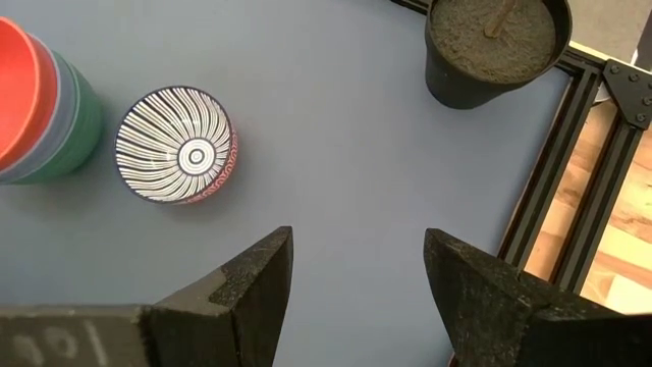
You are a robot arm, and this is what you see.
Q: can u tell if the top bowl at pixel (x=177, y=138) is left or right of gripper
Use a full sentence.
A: The top bowl at pixel (x=177, y=138) lies to the gripper's left.
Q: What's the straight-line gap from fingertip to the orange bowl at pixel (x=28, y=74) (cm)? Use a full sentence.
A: The distance separating the orange bowl at pixel (x=28, y=74) from the fingertips is 36.0 cm.
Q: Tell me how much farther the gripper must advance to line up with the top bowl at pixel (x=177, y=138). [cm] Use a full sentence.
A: To be level with the top bowl at pixel (x=177, y=138), the gripper must still advance 24.9 cm.
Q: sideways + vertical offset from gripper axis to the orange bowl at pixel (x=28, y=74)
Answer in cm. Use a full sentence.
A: To line the gripper up with the orange bowl at pixel (x=28, y=74) in its own frame, it should move 28.5 cm left and 4.5 cm up.
